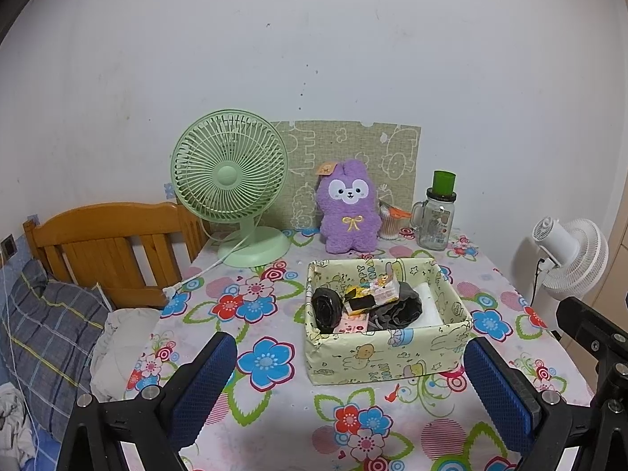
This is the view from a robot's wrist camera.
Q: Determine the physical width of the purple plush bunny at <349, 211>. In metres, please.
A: About 0.140 metres, judging by the image.
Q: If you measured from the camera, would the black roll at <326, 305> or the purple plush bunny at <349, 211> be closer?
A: That would be the black roll.
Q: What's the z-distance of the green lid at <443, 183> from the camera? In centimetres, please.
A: 57.6 centimetres or so.
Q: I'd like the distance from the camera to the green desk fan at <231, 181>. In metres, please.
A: Close to 0.421 metres.
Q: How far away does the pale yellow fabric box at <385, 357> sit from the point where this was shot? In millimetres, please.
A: Roughly 294 millimetres from the viewpoint.
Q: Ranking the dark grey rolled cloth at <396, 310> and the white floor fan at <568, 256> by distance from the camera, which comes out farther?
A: Farther: the white floor fan
